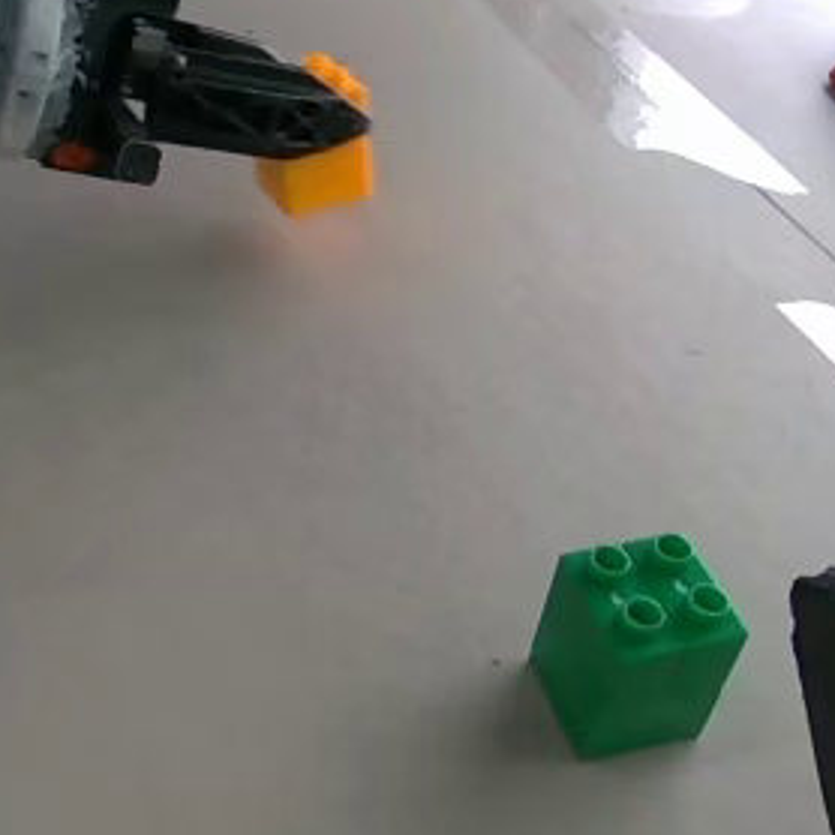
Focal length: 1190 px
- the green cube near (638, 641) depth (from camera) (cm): 24.7
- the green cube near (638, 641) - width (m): 0.049
